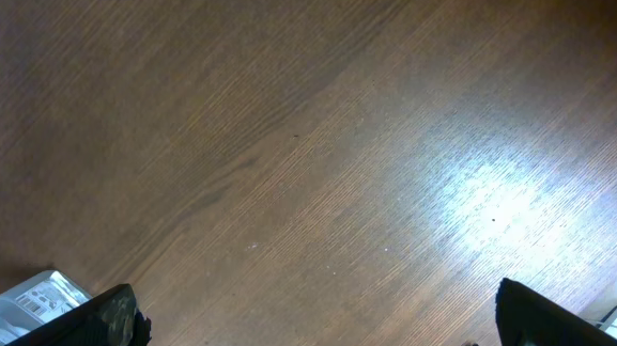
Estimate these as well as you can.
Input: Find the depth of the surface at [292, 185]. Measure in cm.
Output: Close to 34.4 cm.
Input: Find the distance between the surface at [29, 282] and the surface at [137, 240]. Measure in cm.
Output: Best guess: 9.6 cm.
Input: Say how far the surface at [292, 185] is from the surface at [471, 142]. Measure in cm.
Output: Around 18.5 cm.
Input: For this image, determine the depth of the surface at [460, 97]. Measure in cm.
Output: Looks like 34.4 cm.
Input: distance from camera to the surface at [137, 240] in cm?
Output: Roughly 34.0 cm.
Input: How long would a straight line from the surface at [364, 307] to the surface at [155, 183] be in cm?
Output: approx 24.9 cm
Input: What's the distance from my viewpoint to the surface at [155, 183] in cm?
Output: It's 33.3 cm away.
